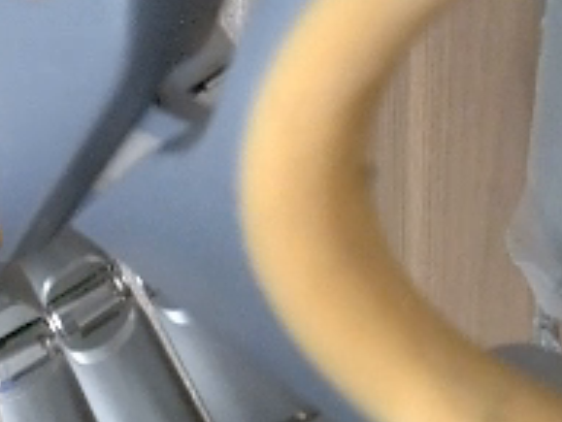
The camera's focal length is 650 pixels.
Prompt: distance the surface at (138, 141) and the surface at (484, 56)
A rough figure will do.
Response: 9 inches.

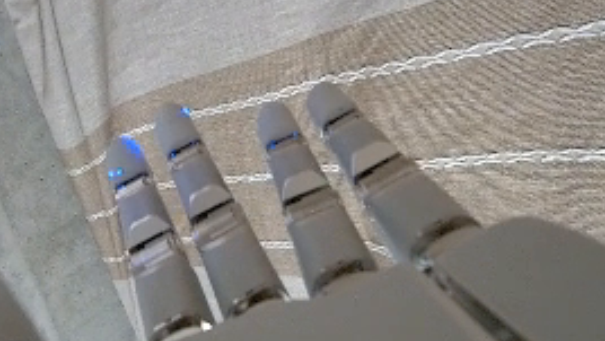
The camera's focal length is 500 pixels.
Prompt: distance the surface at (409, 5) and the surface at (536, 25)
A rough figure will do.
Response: 5 inches.

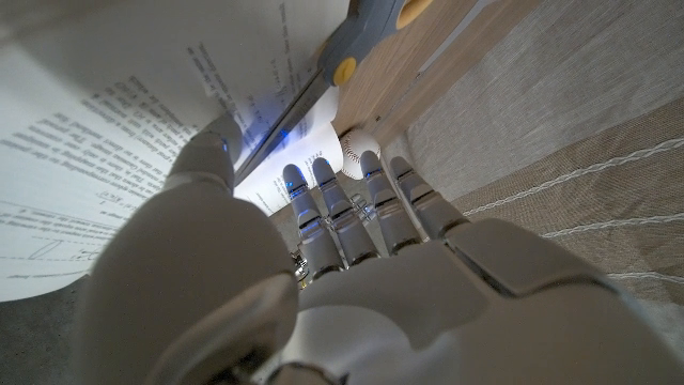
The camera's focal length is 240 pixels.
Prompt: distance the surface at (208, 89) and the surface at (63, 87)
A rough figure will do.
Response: 2 inches.

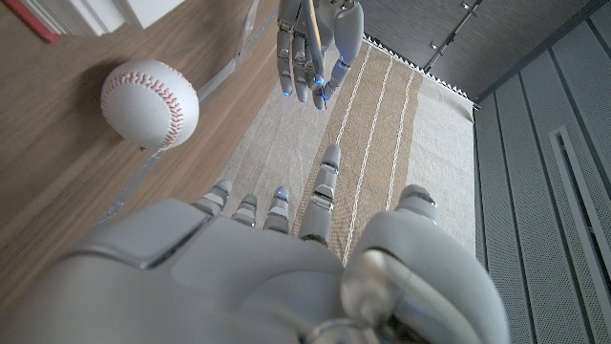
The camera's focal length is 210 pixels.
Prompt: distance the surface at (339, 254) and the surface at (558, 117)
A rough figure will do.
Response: 70 inches.

